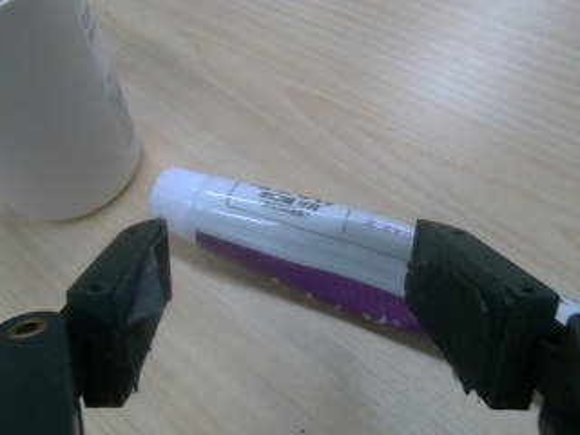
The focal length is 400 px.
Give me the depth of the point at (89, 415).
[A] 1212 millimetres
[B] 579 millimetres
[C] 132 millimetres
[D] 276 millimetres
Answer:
C
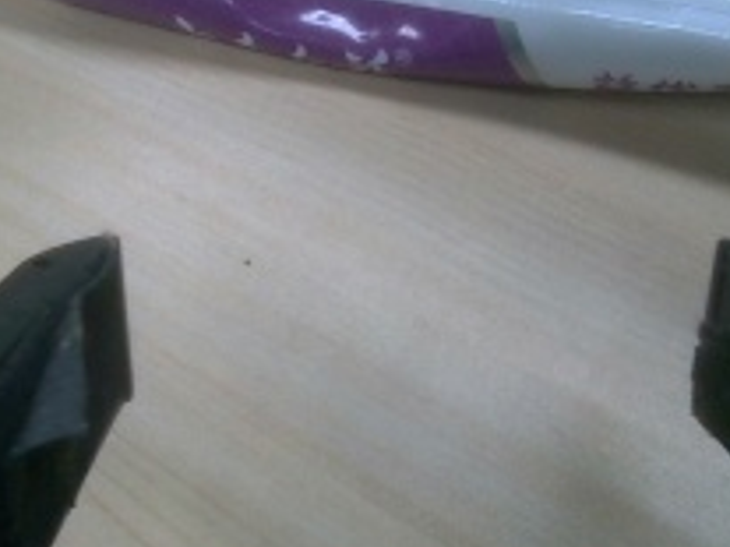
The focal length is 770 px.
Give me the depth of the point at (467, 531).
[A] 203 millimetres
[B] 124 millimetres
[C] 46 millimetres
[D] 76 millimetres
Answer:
B
